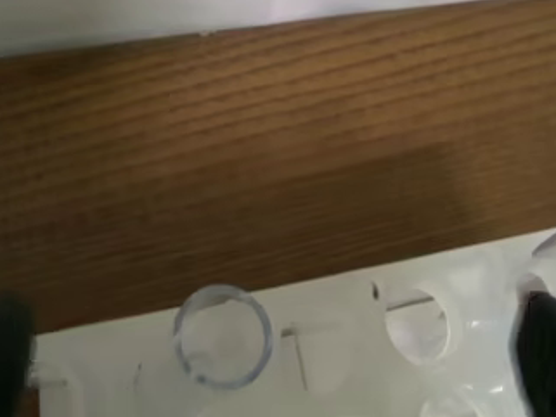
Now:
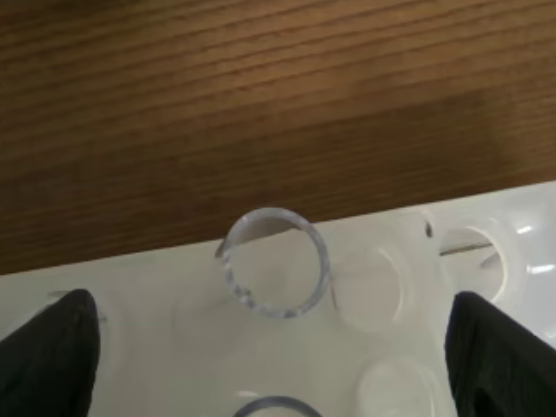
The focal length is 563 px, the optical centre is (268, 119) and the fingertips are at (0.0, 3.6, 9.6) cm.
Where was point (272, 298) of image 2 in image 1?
[230, 366]
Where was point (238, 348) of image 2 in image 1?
[198, 416]
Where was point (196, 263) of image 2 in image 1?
[158, 334]
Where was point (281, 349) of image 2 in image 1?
[236, 415]
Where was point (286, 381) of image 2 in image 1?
out of view
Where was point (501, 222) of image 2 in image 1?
[443, 281]
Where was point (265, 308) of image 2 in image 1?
[214, 381]
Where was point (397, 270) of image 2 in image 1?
[348, 334]
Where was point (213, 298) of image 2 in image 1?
[168, 369]
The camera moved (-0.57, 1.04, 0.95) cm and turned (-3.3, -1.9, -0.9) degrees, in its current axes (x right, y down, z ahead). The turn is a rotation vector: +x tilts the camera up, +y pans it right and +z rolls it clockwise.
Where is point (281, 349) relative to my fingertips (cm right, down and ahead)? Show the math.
Match in image 1: (236, 415)
Lens distortion: small
Without the rotation = (236, 415) rotated by (3.3, 1.9, 0.9) degrees = (251, 374)
Parallax in x = 251 − 281 = -30 px
Pixels from centre = 251 − 268 = -17 px
Depth = (focal length × move right − pixels from centre × move ahead) ÷ parallax = (563 × (-0.57) − (-17) × 0.95) ÷ (-30) = (-320.91 − (-16.15)) ÷ (-30) = -304.76 ÷ (-30) = 10.2 cm
Right of the camera = (x − centre x) × depth ÷ focal length = (281 − 268) × 10.2 ÷ 563 = 0.2 cm
Down from the camera = (y − centre y) × depth ÷ focal length = (349 − 119) × 10.2 ÷ 563 = 4.2 cm
From the fingertips = (right, down, depth) − fingertips = (0.2, 4.2, 10.2) − (0.0, 3.6, 9.6) = (0.2, 0.6, 0.6) cm
Would the fingertips close on that exact spot? yes
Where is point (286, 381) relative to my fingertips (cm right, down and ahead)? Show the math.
Match in image 1: out of view, so can't triangulate
Depth by eye ≈ 10.9 cm
Right of the camera = (x − centre x) × depth ÷ focal length = (286 − 268) × 10.9 ÷ 563 = 0.3 cm
Down from the camera = (y − centre y) × depth ÷ focal length = (381 − 119) × 10.9 ÷ 563 = 5.1 cm
From the fingertips = (right, down, depth) − fingertips = (0.3, 5.1, 10.9) − (0.0, 3.6, 9.6) = (0.3, 1.5, 1.3) cm
Would the fingertips close on that exact spot? no
